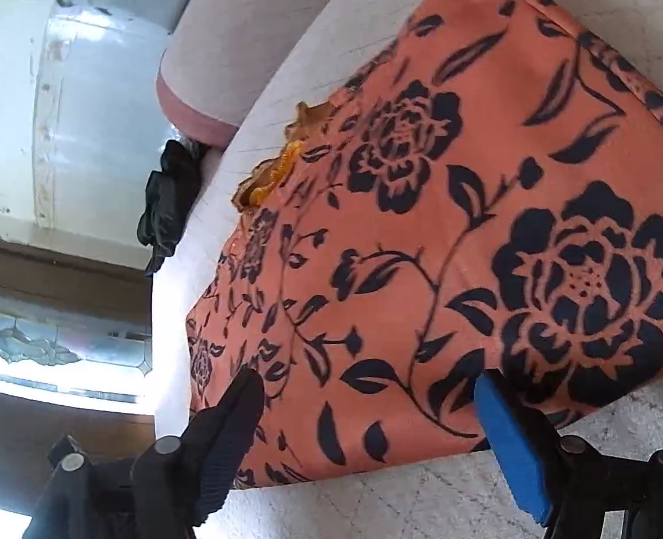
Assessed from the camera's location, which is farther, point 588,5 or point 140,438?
point 140,438

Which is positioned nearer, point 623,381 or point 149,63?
point 623,381

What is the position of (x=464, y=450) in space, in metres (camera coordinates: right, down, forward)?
(0.049, 0.069, 0.116)

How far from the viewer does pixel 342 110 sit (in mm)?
251

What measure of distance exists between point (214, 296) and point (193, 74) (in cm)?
43.4

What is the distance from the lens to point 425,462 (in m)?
0.15

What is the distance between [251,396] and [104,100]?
6.918 ft

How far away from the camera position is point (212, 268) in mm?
516

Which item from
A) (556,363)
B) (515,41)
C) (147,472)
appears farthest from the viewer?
(515,41)

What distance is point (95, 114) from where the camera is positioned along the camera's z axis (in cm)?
146.5

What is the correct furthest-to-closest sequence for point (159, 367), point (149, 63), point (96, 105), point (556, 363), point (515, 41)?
point (149, 63), point (96, 105), point (159, 367), point (515, 41), point (556, 363)

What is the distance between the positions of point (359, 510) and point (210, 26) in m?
0.68

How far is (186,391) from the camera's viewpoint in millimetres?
519

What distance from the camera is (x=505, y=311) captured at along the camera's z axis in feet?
0.37

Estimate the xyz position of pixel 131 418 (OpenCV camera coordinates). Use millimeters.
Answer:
(-708, 507, 1028)

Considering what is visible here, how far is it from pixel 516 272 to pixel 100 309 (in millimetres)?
1443

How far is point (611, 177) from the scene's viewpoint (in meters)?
0.08

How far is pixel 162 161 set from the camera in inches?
27.82

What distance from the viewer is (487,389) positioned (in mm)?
95

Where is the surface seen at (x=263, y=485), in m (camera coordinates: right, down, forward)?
(-0.055, 0.161, 0.231)

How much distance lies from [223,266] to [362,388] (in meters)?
0.28

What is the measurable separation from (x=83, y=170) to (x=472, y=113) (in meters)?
1.79
